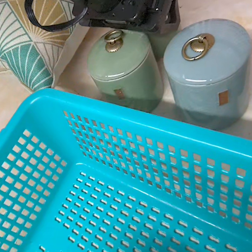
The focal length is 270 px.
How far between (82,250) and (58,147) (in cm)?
12.1

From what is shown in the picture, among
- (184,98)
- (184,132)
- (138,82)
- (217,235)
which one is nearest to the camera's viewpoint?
(184,132)

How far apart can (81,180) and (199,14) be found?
0.30 metres

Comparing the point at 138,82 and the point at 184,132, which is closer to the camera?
the point at 184,132

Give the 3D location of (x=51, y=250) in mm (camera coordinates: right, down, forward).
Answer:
(-91, 141, 311)

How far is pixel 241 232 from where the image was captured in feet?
0.87

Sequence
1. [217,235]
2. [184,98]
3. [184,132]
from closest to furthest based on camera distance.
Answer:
1. [184,132]
2. [217,235]
3. [184,98]

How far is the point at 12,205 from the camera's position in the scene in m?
0.30

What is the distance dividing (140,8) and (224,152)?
6.58 inches

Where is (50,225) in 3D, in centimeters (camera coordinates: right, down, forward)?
(-9.7, 11.8, 32.8)

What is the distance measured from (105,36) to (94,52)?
23 millimetres

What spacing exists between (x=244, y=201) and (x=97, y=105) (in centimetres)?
14.8

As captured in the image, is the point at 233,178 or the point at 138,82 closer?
the point at 233,178

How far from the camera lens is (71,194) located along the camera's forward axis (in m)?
0.34

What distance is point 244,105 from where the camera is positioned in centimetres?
32.3

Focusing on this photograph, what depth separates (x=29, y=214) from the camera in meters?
0.32

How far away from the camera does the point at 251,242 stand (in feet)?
0.86

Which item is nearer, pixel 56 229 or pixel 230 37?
pixel 230 37

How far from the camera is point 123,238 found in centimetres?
29.6

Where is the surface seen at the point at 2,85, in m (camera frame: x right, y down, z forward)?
(-0.258, -0.079, 0.525)

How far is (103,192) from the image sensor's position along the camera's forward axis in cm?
33.2

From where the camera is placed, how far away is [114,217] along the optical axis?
0.31 metres

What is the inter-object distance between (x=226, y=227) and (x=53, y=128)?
211mm
